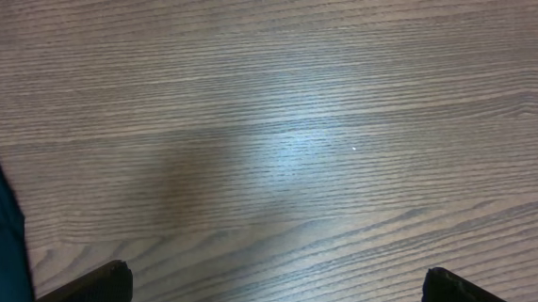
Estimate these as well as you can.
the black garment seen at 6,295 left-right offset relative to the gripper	22.5 cm left
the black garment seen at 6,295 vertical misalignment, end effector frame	13.1 cm down
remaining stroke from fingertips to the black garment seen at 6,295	10.7 cm
